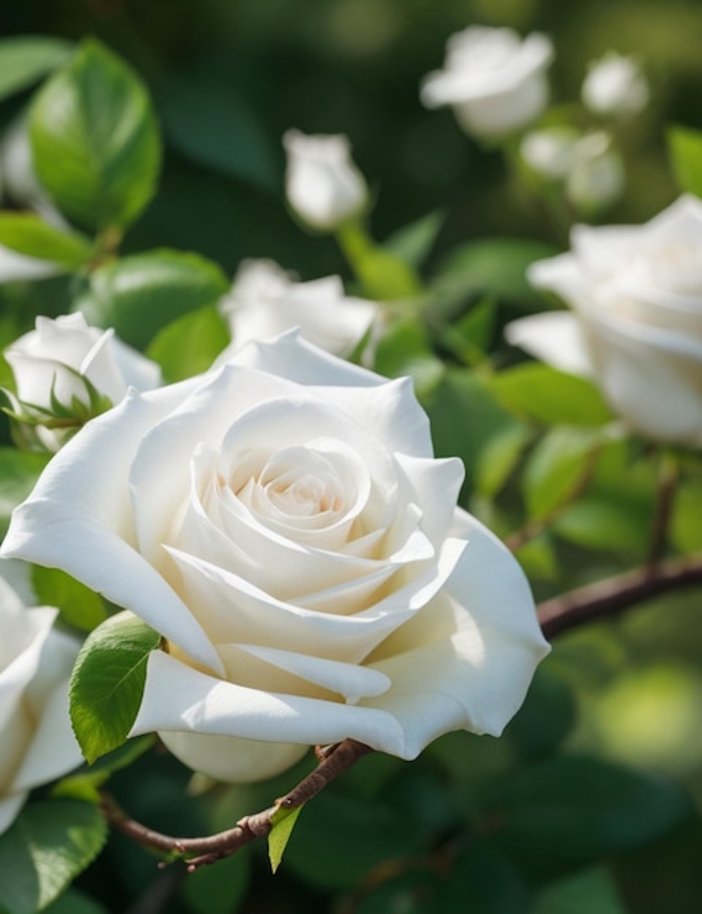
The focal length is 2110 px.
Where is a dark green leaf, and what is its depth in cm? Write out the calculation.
Pixel: (583, 812)
Opposite edges: (494, 819), (688, 800)
Span in pixels = sqrt((688 - 494)**2 + (819 - 800)**2) = 195 px
Physical span ~ 5.1 cm
Depth = focal length * physical span / span in pixels = 2110 * 5.1 / 195 = 55.2 cm
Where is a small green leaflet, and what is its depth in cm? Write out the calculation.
Pixel: (110, 682)
Opposite edges: (88, 761), (129, 612)
Span in pixels = sqrt((129 - 88)**2 + (761 - 612)**2) = 155 px
Physical span ~ 2.8 cm
Depth = focal length * physical span / span in pixels = 2110 * 2.8 / 155 = 38.1 cm
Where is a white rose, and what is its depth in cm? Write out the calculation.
Pixel: (295, 308)
Opposite edges: (228, 295), (371, 323)
Span in pixels = sqrt((371 - 228)**2 + (323 - 295)**2) = 146 px
Physical span ~ 3.4 cm
Depth = focal length * physical span / span in pixels = 2110 * 3.4 / 146 = 49.1 cm
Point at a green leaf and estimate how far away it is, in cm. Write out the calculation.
Pixel: (95, 140)
Opposite edges: (85, 41), (107, 228)
Span in pixels = sqrt((107 - 85)**2 + (228 - 41)**2) = 188 px
Physical span ~ 4.7 cm
Depth = focal length * physical span / span in pixels = 2110 * 4.7 / 188 = 52.8 cm
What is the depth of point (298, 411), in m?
0.40
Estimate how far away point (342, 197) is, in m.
0.60
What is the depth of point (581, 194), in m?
0.63
